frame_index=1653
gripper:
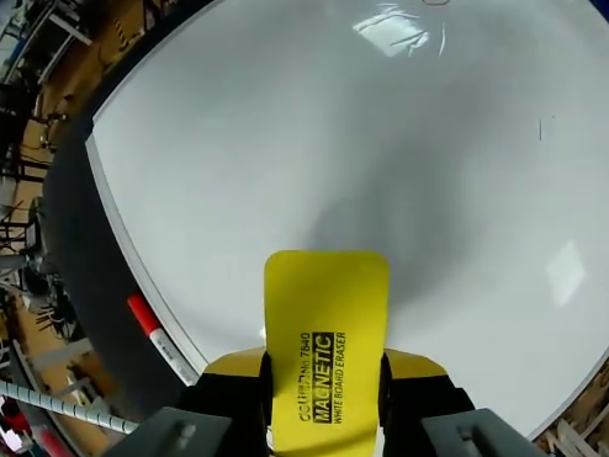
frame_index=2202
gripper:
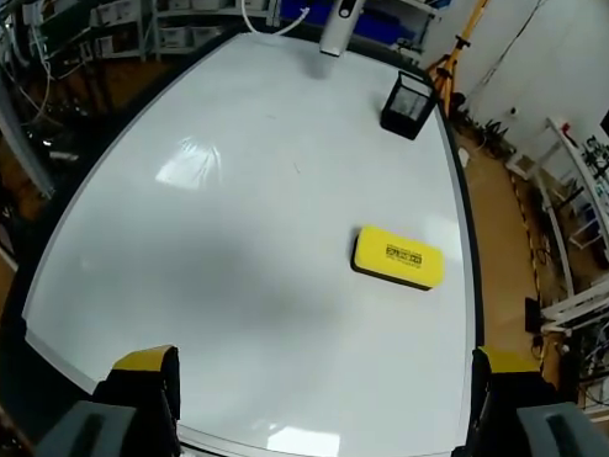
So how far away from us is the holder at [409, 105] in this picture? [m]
0.383
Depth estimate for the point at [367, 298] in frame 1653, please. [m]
0.088
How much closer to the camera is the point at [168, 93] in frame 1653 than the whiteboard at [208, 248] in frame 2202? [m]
0.081
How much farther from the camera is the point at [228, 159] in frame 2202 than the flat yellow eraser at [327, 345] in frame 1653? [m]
0.254
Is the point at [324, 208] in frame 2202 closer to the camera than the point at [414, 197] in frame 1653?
no
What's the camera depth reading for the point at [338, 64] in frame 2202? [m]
0.564
